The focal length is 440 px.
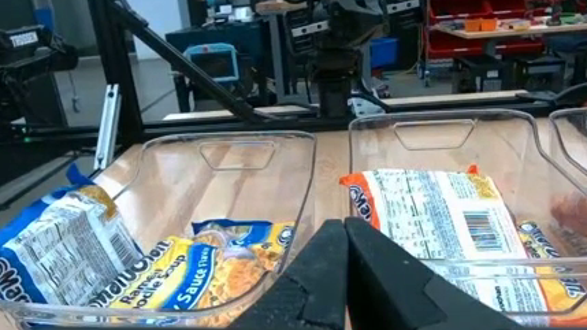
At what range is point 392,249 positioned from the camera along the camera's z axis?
0.085 m

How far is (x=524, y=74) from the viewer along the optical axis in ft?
8.686

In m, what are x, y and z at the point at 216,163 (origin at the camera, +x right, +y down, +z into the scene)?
(-0.112, -0.002, 0.654)

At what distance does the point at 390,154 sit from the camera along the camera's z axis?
627 mm

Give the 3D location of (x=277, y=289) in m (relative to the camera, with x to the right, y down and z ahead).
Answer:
(-0.003, 0.019, 0.069)

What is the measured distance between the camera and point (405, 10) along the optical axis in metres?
0.575

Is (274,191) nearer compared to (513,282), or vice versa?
(513,282)

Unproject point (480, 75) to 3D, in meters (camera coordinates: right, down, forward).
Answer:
(1.159, -0.550, 2.710)

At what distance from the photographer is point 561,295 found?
0.273m

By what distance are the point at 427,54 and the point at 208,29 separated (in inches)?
74.82

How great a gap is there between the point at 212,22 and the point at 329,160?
2413 mm

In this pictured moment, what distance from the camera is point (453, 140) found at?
66.3cm

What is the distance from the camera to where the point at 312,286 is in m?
0.070

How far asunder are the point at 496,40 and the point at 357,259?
3066 millimetres

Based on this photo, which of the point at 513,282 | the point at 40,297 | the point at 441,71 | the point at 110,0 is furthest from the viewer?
the point at 441,71

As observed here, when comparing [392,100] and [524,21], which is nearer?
[392,100]

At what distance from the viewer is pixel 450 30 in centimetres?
292.6

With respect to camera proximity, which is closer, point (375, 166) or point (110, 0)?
point (375, 166)

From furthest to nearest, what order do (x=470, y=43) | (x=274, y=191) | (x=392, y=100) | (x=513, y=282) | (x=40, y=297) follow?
(x=470, y=43), (x=392, y=100), (x=274, y=191), (x=513, y=282), (x=40, y=297)

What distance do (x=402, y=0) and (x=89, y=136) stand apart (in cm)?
57.7

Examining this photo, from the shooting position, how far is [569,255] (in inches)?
14.77

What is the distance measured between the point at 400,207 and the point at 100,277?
0.670 ft

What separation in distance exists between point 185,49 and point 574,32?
2336 millimetres
